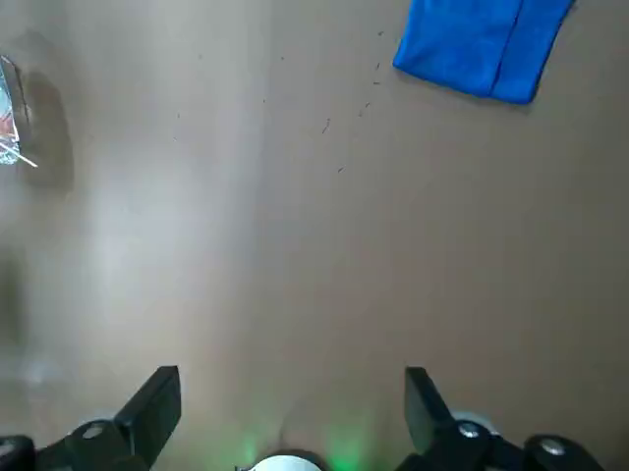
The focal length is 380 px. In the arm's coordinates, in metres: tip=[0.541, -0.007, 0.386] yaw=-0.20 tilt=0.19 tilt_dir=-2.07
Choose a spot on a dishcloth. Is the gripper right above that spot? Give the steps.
Dishcloth: pixel (482, 44)
Going straight down, the gripper lands at: (326, 196)
Gap right in the picture ~ 0.182 m
Gap up in the picture ~ 0.183 m
Picture right, in the arm's axes = (cos(yaw), sin(yaw)) = (cos(-0.20), sin(-0.20)) = (0.980, -0.199)
Picture up, in the arm's axes = (-sin(yaw), cos(yaw)) = (0.199, 0.980)
Move = gap right * picture right + gap up * picture up = 0.182 * (0.980, -0.199) + 0.183 * (0.199, 0.980) = (0.215, 0.143) m
New position = tip + move = (0.541, -0.007) + (0.215, 0.143) = (0.756, 0.136) m
Distance to move = sqrt(0.215**2 + 0.143**2) = 0.258 m
Lined up (within 0.02 m)? 0.258 >= 0.02, so no
